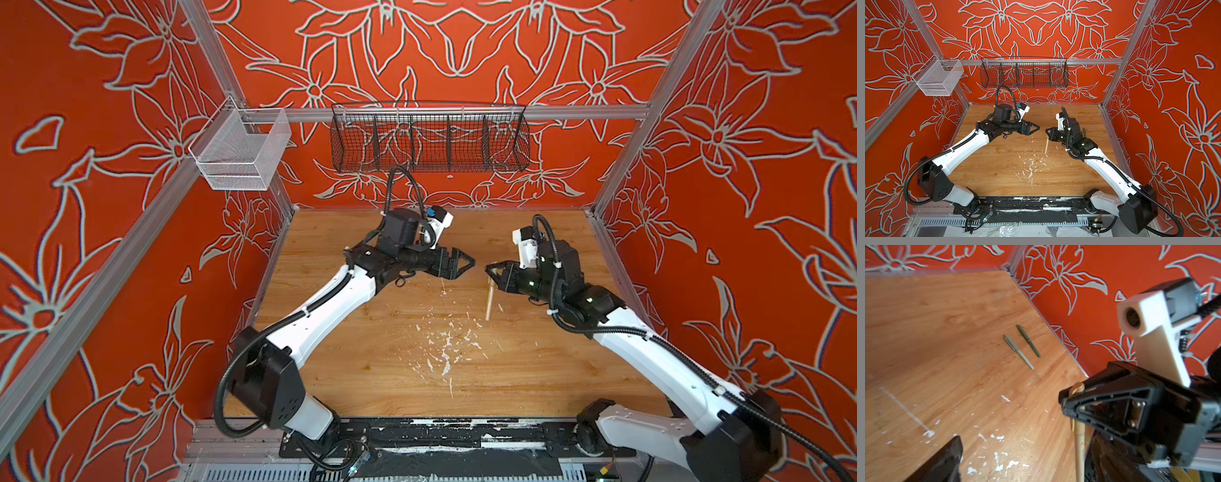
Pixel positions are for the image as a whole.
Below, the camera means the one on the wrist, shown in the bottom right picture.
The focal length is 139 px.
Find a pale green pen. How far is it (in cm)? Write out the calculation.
Pixel: (1019, 352)
Endpoints: (1004, 335), (1032, 369)
Apparent size = √((1032 - 1004)² + (369 - 335)²) = 44 px
True size ≈ 14.5 cm
Depth = focal length · true size / apparent size = 139 · 14.5 / 44 = 45.8 cm
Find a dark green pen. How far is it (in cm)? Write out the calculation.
Pixel: (1028, 341)
Endpoints: (1017, 324), (1039, 357)
Apparent size = √((1039 - 1017)² + (357 - 324)²) = 40 px
True size ≈ 13.9 cm
Depth = focal length · true size / apparent size = 139 · 13.9 / 40 = 48.3 cm
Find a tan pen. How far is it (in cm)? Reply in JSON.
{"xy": [1079, 443], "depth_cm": 15.8}
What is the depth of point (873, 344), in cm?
27.9
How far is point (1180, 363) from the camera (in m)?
0.120
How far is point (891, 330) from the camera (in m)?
0.305
